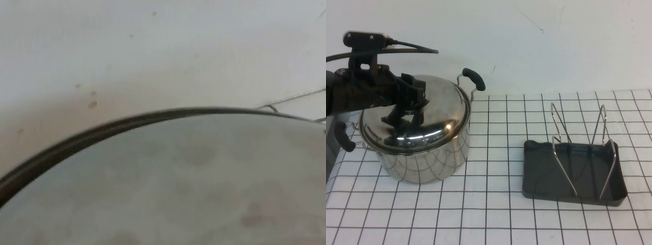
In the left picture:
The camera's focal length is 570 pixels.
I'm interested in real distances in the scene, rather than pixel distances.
### The spot at (293,60) and the spot at (45,140): distance? Round it. Reply in plain English.
Roughly 17 cm.

### What distance separates the spot at (286,5) from the spot at (230,4)? Round it. Reply in plain English.
They're about 4 cm apart.

### How far do you reckon the spot at (258,17) is from the spot at (180,56)? Round it. Reply in plain English.
About 5 cm, straight-line.

### What is the depth value of the spot at (286,5)? Round it. Reply in plain English.
The spot at (286,5) sits about 34 cm away.

